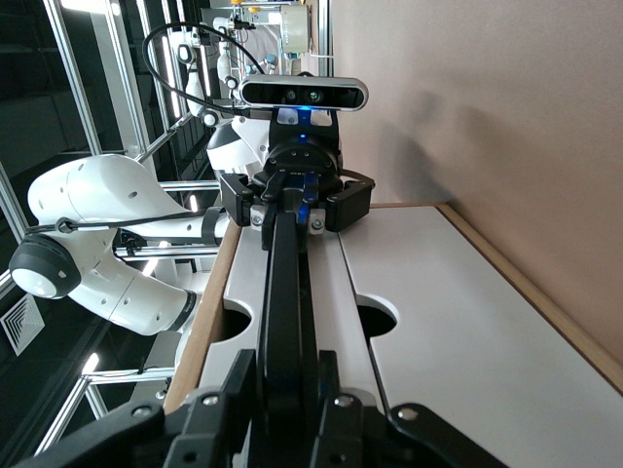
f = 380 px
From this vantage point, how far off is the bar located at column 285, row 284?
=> 18.0 cm.
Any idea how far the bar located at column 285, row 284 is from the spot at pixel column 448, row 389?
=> 8.4 cm.
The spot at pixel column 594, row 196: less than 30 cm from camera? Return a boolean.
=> True
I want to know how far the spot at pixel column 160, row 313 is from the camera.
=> 63.8 cm.
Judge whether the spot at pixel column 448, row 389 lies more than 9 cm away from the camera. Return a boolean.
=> True
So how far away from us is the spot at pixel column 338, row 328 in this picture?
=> 19.4 cm.
